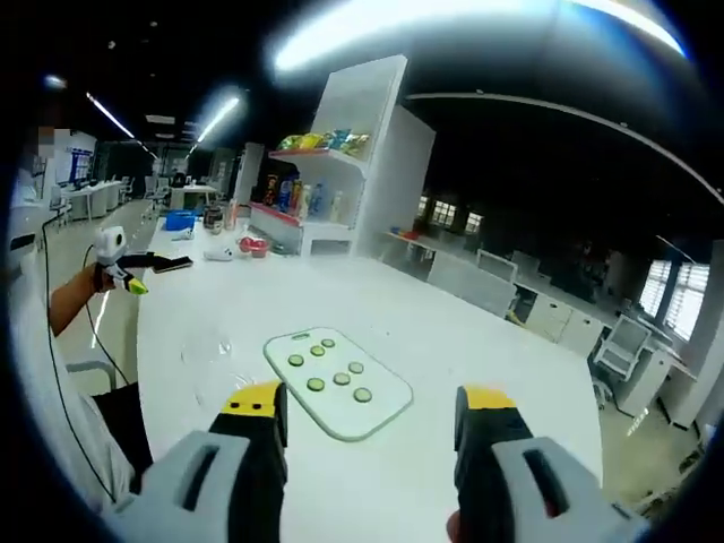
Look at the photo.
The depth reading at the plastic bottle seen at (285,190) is 121.4 cm.
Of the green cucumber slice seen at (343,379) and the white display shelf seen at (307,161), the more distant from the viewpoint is the white display shelf.
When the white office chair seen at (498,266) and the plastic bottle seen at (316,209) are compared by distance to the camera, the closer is the plastic bottle.
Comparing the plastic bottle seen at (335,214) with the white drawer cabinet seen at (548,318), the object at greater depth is the white drawer cabinet.
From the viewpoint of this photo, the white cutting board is 45.1 cm away.
